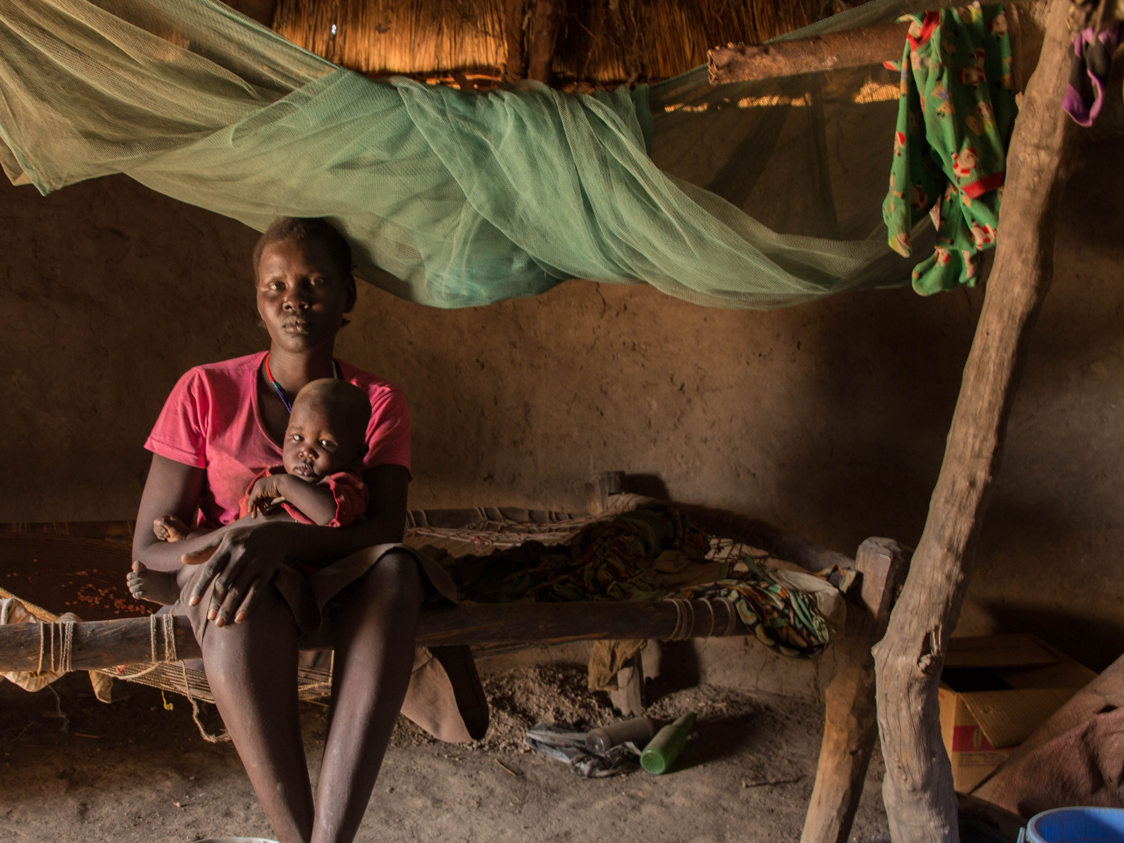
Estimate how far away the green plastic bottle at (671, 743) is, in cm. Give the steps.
Edges: (694, 713), (646, 771)
Actual span ≈ 22.4 cm
Span in the image = √((694 − 646)² + (771 − 713)²) = 75 px
Focal length ≈ 1030 px
Depth = focal length × actual span / span in the image = 1030 × 22.4 / 75 = 307.6 cm
